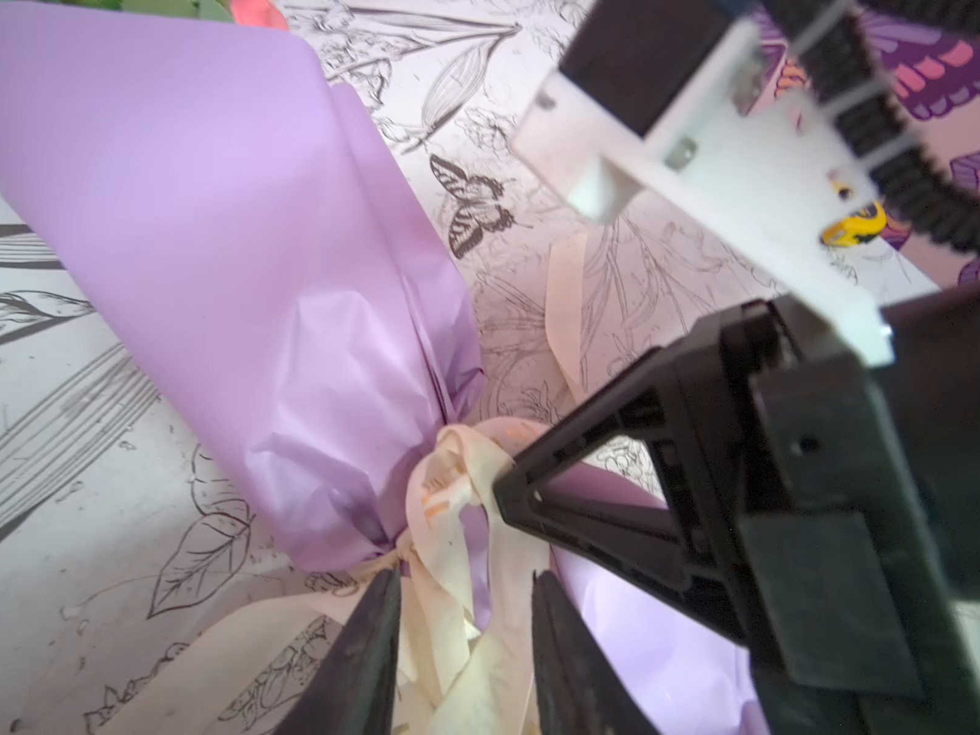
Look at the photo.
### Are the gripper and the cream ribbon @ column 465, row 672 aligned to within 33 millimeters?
no

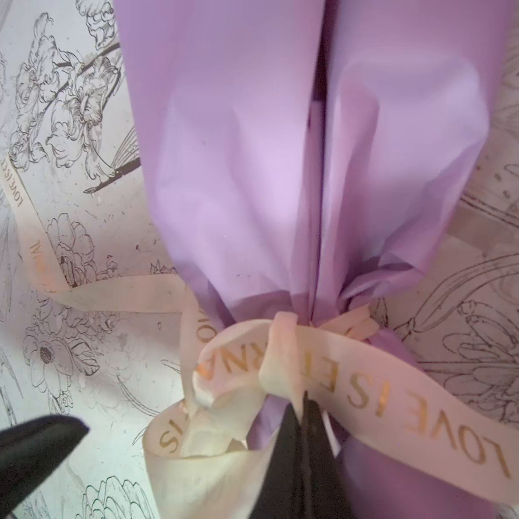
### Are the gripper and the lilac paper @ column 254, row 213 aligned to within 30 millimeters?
no

